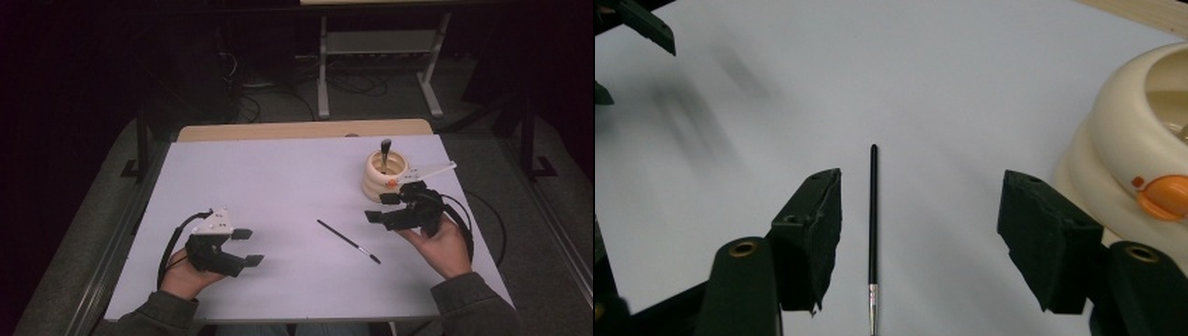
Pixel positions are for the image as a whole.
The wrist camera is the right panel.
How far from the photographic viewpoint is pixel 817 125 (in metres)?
0.286

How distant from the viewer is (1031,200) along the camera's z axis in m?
0.082

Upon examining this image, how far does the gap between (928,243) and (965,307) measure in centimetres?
4.6

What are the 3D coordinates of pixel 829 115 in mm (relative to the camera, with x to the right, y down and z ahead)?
(-59, -50, 290)

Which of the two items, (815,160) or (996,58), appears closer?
(815,160)

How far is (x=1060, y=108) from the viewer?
10.06 inches

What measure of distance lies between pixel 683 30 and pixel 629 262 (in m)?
0.327

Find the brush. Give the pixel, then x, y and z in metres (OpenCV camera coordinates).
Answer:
(873, 231), at (-0.012, 0.046, 0.218)

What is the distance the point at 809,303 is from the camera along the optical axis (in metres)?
0.072

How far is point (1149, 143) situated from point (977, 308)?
12.5 centimetres

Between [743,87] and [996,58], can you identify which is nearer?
[996,58]

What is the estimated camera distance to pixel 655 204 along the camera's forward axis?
264mm

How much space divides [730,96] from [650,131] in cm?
8.8

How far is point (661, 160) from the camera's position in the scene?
292 millimetres

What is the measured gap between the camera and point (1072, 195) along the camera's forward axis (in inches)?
7.23

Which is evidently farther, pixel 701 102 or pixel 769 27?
pixel 769 27

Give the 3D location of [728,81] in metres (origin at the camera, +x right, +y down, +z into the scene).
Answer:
(-0.184, -0.097, 0.341)

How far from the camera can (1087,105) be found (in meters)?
0.254
